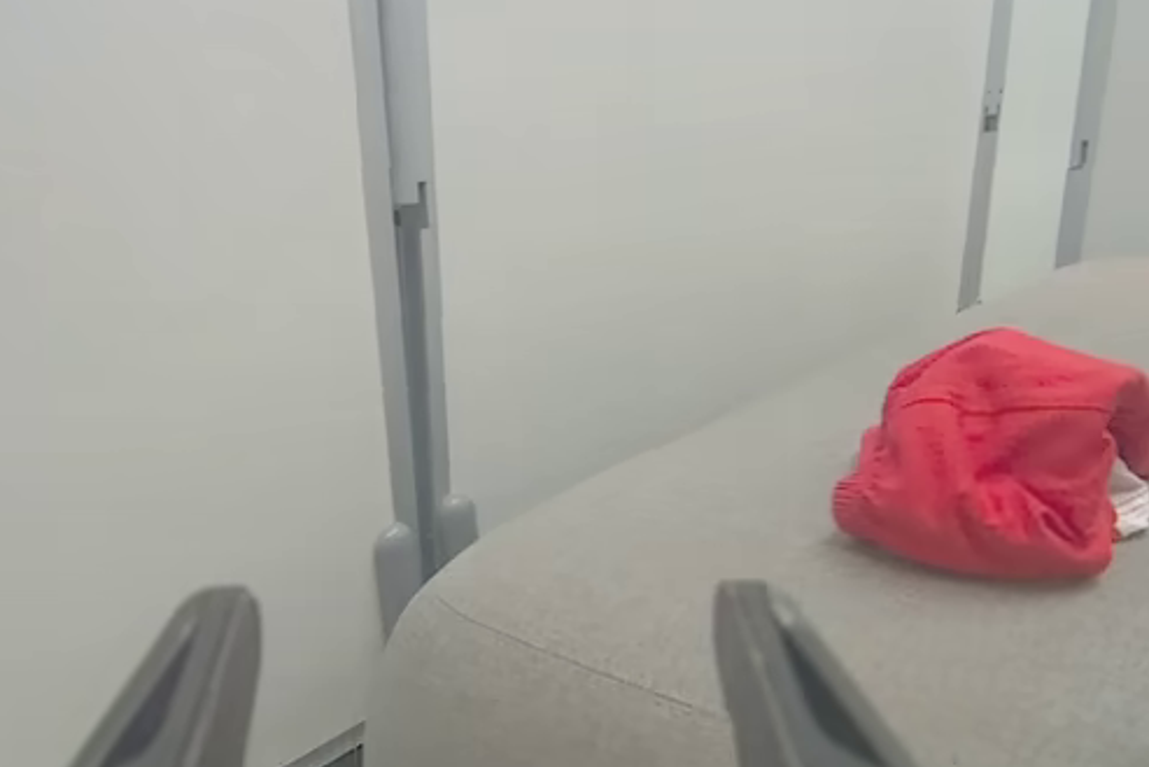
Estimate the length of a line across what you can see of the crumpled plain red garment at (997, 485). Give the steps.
Physical span ~ 11.0 cm
Endpoints: (968, 579), (1043, 342)
Span in the image = sqrt((1043 - 968)**2 + (579 - 342)**2) = 249 px
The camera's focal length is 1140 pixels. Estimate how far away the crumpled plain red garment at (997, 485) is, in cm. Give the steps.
Distance from the camera = focal length * physical span / span in the image = 1140 * 11.0 / 249 = 50.4 cm
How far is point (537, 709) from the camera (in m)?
0.510
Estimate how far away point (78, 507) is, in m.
0.694
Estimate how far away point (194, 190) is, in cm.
70.2
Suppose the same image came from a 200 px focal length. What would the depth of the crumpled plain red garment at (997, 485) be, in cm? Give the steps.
Distance from the camera = focal length * physical span / span in the image = 200 * 11.0 / 249 = 8.8 cm
